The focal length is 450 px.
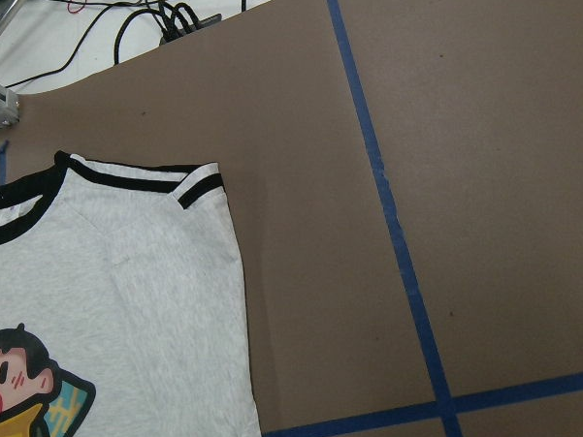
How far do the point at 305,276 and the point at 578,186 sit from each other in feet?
0.68

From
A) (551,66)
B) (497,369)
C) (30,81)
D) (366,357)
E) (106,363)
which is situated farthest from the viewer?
(30,81)

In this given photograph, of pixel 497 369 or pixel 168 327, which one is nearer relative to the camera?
pixel 497 369

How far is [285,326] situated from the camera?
34.8cm

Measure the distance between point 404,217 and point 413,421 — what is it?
0.14 metres

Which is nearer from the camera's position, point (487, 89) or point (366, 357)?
point (366, 357)

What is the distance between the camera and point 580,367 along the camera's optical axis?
28.2cm

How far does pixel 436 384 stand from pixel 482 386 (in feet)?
0.10

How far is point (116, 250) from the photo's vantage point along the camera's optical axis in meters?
0.41

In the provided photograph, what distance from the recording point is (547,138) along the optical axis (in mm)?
333

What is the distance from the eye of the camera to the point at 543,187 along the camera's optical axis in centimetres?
32.3

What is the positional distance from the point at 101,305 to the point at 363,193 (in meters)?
0.25

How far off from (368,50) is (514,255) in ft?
0.72

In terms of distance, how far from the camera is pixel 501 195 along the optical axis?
13.00 inches

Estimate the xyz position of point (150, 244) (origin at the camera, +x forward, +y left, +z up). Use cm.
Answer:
(40.4, 12.6, -2.4)

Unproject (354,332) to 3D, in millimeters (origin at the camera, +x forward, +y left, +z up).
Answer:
(331, -46, -84)

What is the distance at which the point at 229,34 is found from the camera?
46.5 centimetres

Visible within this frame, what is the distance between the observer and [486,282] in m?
0.31

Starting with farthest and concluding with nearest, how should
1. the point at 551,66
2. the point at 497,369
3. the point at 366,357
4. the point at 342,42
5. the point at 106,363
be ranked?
the point at 342,42
the point at 106,363
the point at 551,66
the point at 366,357
the point at 497,369

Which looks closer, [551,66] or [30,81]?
[551,66]

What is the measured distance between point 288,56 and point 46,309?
0.33 m

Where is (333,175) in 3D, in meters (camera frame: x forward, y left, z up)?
(0.377, -0.035, 0.036)

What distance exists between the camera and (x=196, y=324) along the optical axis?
0.37 meters
